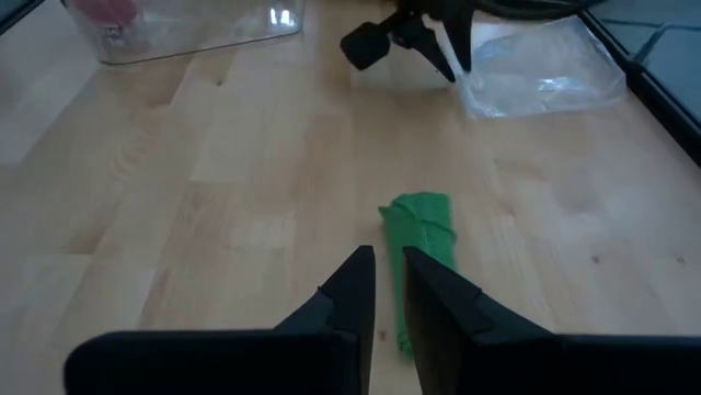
<question>In terms of distance from the camera, does the spot at 618,281 exceed the spot at 254,56? (Y/N)</question>
<answer>N</answer>
<question>Which has more distance from the camera: the spot at 560,45 or the spot at 205,192?</question>
<answer>The spot at 560,45</answer>
<question>So is the spot at 627,225 further from the camera than 69 cm, would you say? (Y/N)</question>
<answer>N</answer>
<question>the spot at 664,285 vs the spot at 46,120, which is further away</question>
<answer>The spot at 46,120</answer>
<question>Distance between the spot at 618,281 and the spot at 627,225 please</question>
<answer>6.1 cm</answer>
<question>Estimate, in the real 3D scene, the distance from the spot at 46,120 to the spot at 205,192.</question>
<answer>16.6 cm</answer>
<question>What distance separates the spot at 254,56 from the spot at 664,285?</question>
<answer>42.2 cm</answer>
